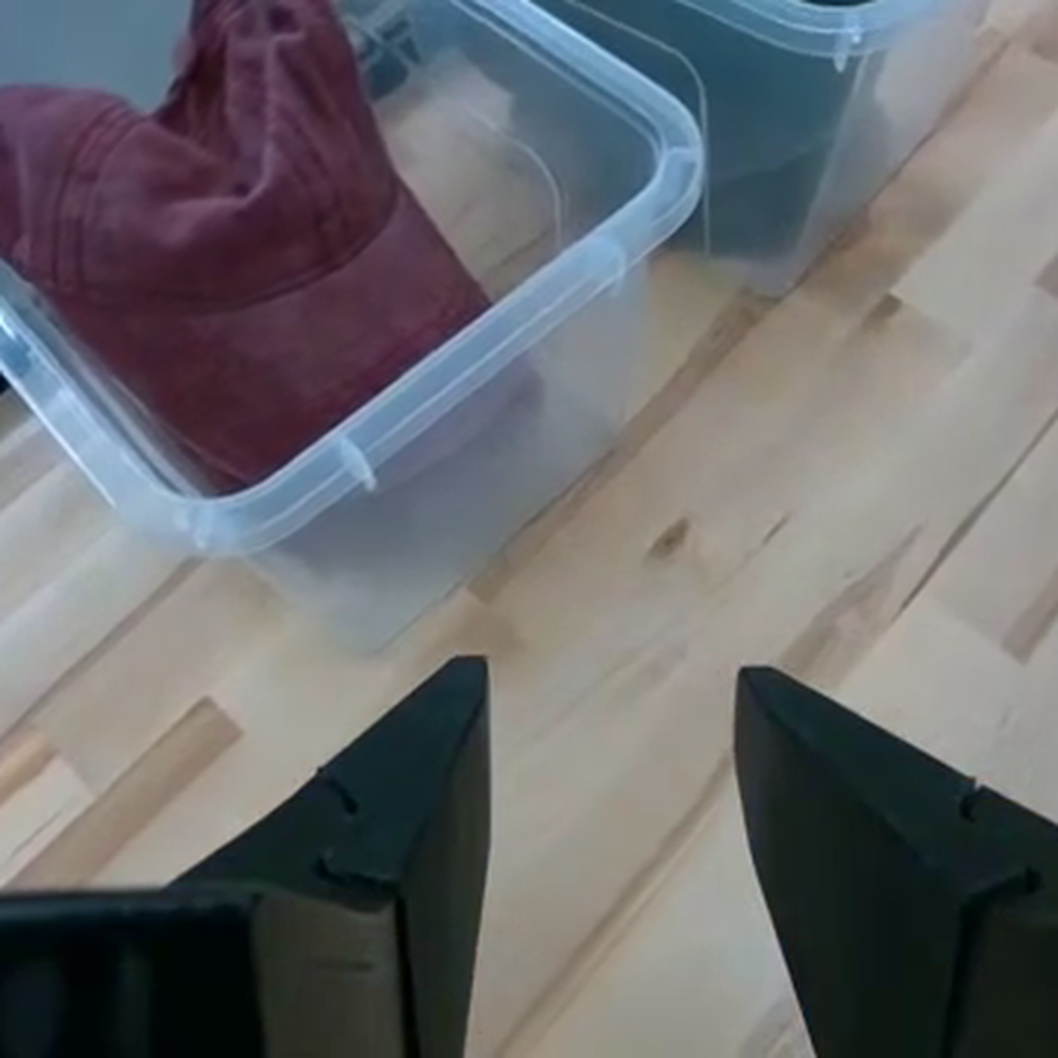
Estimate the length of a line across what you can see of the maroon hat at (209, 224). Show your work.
Physical span ≈ 12.9 cm
Edge pixels: (72, 330), (369, 103)
Span in pixels = √((369 − 72)² + (330 − 103)²) = 374 px
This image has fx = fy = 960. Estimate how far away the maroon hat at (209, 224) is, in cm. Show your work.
Distance = focal length × physical span / span in pixels = 960 × 12.9 / 374 = 33.1 cm
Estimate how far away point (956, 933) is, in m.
0.062
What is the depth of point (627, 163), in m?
0.285
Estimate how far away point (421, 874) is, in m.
0.066
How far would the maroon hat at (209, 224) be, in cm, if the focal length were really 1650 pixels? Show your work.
Distance = focal length × physical span / span in pixels = 1650 × 12.9 / 374 = 56.9 cm
